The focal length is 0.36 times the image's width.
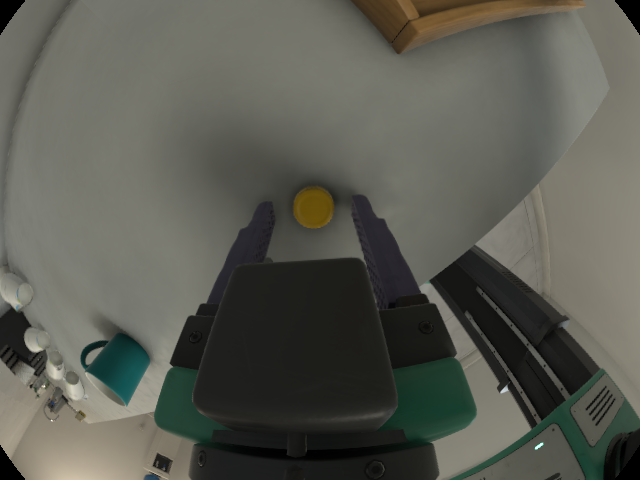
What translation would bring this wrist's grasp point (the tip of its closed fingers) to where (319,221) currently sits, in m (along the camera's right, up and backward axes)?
(0.005, -0.010, -0.004)

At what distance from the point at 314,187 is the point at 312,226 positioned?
29 mm

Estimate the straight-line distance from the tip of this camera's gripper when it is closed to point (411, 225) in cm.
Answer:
8.7

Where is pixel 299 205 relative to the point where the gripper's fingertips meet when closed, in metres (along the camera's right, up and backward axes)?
(-0.010, 0.002, 0.000)

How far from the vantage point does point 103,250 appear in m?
0.19

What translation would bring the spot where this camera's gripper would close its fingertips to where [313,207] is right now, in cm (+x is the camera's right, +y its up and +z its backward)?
(0.1, 0.0, 0.0)

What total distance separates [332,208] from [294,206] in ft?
0.09

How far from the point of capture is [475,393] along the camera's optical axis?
4.000 feet

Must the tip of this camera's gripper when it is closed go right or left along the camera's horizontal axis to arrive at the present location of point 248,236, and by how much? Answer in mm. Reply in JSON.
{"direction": "left", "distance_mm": 34}

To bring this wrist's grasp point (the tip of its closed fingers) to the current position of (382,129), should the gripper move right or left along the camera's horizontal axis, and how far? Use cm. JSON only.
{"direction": "right", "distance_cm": 5.3}

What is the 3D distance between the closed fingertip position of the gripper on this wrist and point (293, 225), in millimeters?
27

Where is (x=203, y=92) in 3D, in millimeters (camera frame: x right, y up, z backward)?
(-94, 119, -141)

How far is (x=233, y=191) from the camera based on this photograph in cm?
17.4

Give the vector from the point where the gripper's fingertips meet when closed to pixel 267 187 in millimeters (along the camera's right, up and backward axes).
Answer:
(-36, 18, -6)

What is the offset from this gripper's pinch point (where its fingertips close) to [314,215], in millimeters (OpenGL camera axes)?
(1, -5, -2)

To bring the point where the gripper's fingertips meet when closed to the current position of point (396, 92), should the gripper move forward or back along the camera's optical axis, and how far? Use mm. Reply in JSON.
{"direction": "back", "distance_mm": 21}

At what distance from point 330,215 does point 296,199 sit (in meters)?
0.03

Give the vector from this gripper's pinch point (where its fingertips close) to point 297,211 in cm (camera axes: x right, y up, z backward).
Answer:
(-1.1, -0.2, -0.1)

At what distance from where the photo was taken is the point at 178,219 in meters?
0.18

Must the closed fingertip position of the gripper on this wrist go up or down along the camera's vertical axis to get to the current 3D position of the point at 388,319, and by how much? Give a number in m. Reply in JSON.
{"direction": "down", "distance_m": 0.046}
